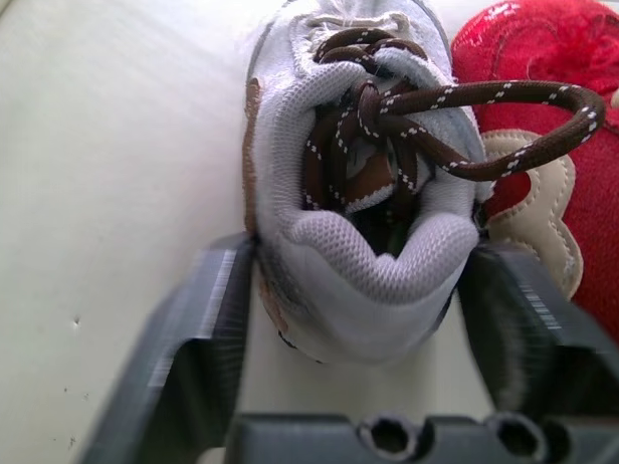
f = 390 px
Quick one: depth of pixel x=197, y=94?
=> Approximately 15.4 cm.
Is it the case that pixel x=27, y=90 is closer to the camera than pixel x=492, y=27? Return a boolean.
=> False
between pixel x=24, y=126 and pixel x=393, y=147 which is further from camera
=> Pixel x=24, y=126.
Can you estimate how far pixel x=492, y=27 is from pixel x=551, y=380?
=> Approximately 9.8 cm.
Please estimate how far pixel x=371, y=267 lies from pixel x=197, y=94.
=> Approximately 11.8 cm.
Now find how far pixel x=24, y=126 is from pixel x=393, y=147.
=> Approximately 14.0 cm.
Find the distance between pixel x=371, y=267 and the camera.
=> Approximately 7.0 cm.
